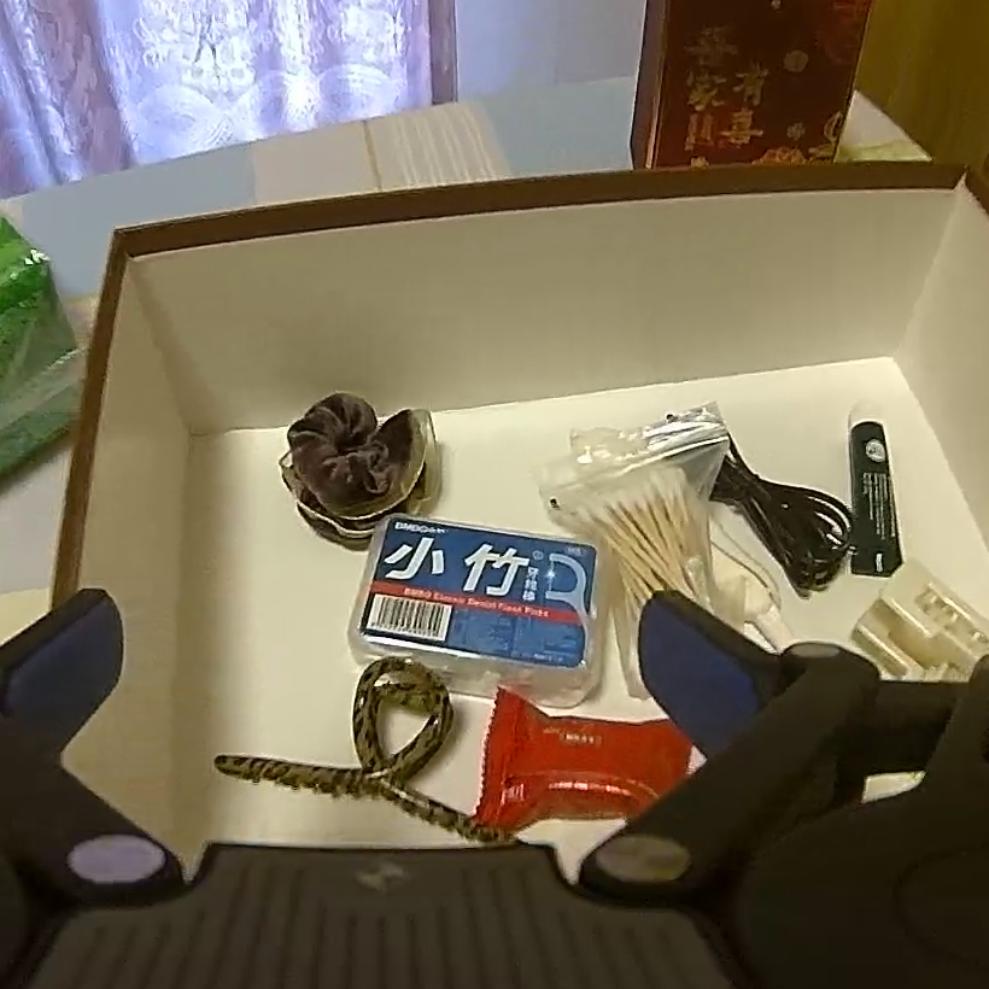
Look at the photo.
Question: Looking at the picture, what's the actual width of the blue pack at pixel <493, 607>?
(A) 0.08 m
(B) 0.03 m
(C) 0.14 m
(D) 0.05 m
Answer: (A)

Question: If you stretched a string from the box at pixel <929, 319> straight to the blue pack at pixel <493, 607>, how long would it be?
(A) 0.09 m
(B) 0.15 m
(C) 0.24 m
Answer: (C)

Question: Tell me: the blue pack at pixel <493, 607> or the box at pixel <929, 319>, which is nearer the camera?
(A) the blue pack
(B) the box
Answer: (A)

